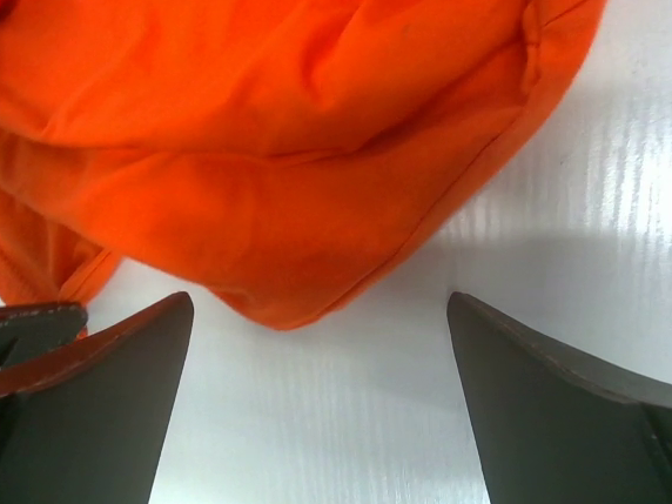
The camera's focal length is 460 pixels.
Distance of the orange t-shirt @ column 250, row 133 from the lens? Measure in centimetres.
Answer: 14.8 centimetres.
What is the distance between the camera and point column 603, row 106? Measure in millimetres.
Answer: 136 millimetres.
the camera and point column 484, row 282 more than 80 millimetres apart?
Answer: Yes.
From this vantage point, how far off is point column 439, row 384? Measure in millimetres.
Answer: 163 millimetres.
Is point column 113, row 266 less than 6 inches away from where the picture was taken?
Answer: No.
